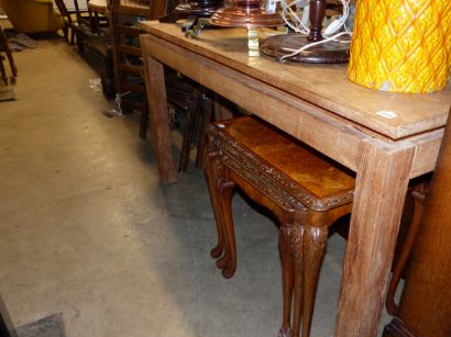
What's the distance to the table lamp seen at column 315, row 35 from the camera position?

It's roughly 2.11 m from the lens.

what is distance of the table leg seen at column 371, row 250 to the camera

Looks like 1.67 m.

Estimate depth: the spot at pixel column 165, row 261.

That's 2.94 m.

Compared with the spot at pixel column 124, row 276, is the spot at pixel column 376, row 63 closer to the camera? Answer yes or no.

yes

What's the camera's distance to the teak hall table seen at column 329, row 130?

Maybe 1.70 m.

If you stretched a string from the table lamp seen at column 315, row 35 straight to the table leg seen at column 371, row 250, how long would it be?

The distance is about 0.88 m.

